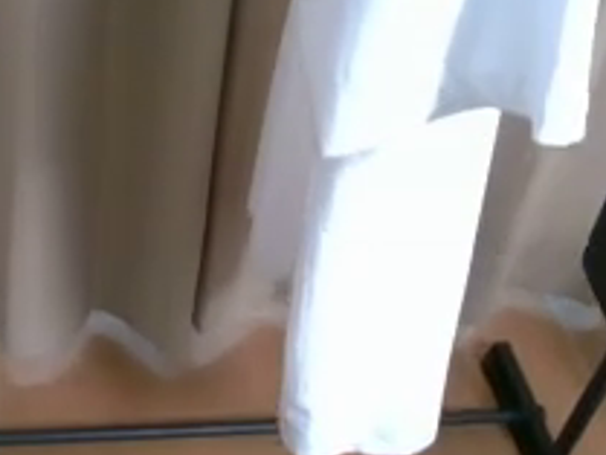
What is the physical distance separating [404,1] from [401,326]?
30.6 cm

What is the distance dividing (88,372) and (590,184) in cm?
70.5

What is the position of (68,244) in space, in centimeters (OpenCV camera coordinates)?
(-29.0, 2.1, 114.0)

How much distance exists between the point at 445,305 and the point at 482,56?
28.1 cm

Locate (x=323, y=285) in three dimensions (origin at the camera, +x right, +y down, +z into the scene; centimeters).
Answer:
(1.1, 4.1, 66.8)

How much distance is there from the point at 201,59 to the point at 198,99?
1.99 inches

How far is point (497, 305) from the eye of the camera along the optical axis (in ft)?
4.544

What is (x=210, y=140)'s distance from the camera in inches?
42.08

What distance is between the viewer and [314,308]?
0.687 m

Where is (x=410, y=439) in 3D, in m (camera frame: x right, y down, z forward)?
(0.086, 0.176, 0.798)

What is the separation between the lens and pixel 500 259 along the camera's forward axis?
1.304m

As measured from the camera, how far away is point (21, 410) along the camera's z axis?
1.171 m

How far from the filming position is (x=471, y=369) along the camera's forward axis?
1.361 meters

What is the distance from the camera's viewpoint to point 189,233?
1.154 m

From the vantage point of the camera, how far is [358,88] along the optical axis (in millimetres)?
486

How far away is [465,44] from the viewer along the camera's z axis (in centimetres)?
47.3
